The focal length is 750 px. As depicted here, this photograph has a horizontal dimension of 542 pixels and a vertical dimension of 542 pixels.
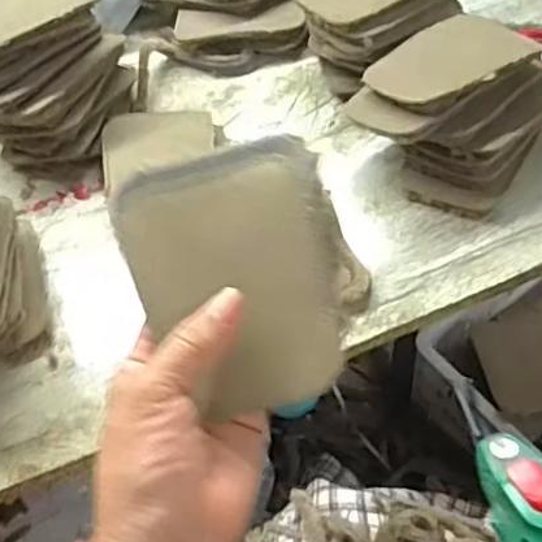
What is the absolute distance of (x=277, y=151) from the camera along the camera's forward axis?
360 mm

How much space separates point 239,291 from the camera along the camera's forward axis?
1.080ft

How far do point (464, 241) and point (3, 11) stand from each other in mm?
388

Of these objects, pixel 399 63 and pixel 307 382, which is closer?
pixel 307 382

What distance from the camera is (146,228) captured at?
1.162ft

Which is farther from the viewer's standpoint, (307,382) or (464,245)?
(464,245)

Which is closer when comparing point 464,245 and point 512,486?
point 512,486

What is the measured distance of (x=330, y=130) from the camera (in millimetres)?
619

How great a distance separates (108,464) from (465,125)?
349 millimetres

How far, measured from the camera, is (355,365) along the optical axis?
114.4 centimetres

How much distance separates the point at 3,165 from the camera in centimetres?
60.6

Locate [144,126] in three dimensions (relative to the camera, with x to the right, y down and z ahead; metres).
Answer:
(-0.102, -0.117, 0.607)

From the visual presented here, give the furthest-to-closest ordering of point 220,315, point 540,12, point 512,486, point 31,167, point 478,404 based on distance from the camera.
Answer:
point 478,404, point 540,12, point 31,167, point 220,315, point 512,486

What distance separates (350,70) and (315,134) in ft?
0.201

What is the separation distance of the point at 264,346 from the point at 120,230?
3.72 inches

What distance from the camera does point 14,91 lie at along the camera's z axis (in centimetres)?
55.7

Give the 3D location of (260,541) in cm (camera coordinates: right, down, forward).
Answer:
(-0.6, 16.7, 46.3)

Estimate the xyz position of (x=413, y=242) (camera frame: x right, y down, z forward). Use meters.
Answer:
(0.104, -0.021, 0.545)

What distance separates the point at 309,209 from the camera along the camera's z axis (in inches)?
13.53

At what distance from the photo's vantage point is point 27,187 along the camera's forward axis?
602 mm

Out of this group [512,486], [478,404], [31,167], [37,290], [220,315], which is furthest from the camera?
[478,404]

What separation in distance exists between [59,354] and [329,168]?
0.250 metres

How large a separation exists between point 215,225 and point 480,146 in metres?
0.264
